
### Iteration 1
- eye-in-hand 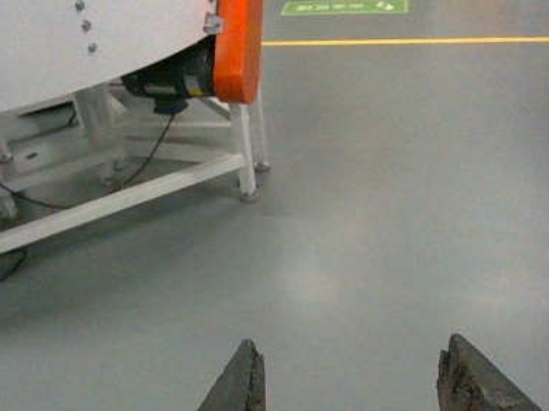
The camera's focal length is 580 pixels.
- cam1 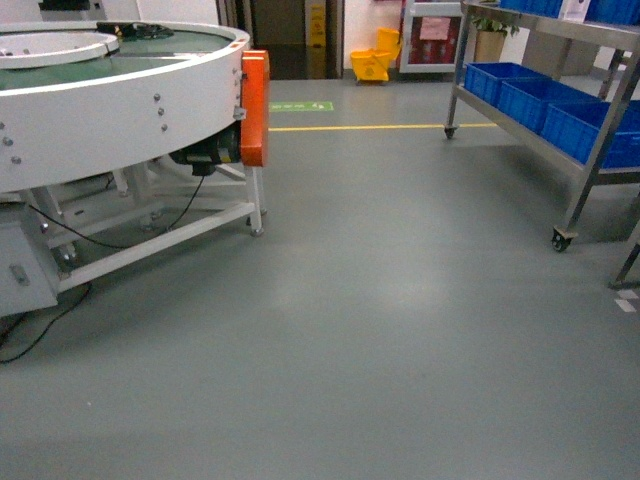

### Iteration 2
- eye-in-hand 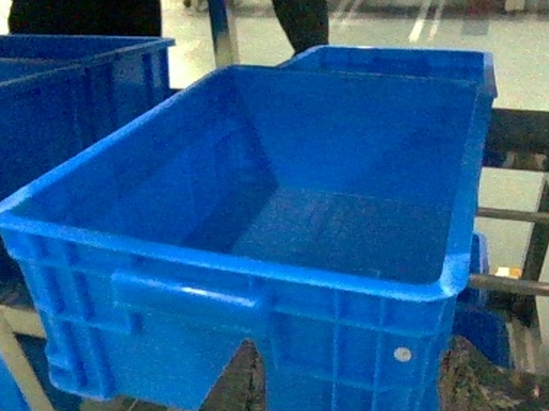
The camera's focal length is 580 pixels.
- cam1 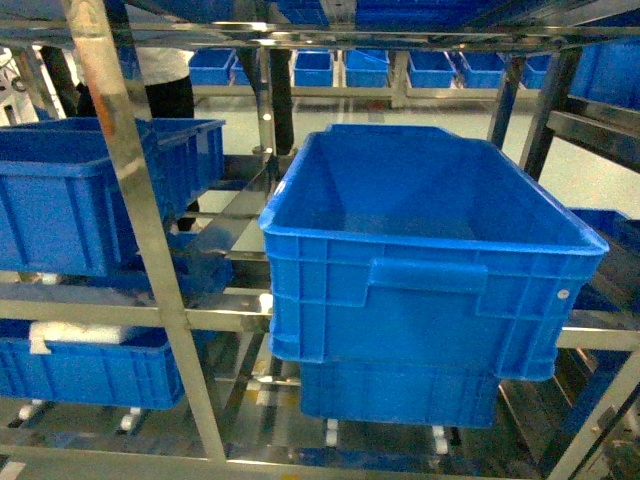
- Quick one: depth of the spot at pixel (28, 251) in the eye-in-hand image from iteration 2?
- About 0.41 m from the camera.
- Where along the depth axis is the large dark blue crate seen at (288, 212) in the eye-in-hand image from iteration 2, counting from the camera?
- Estimated at 0.75 m.
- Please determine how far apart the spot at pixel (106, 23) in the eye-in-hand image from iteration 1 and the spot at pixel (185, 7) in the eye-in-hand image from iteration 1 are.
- I'd say 0.23 m.
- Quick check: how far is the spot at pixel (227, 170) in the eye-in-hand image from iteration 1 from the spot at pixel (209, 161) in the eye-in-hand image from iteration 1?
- Just about 0.06 m.
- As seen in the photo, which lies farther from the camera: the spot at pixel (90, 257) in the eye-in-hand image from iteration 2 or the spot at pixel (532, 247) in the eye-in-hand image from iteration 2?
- It's the spot at pixel (532, 247) in the eye-in-hand image from iteration 2.
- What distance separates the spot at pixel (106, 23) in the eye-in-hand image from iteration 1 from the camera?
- I'd say 1.34 m.
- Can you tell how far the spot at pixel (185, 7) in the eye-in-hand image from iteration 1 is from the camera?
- I'd estimate 1.49 m.
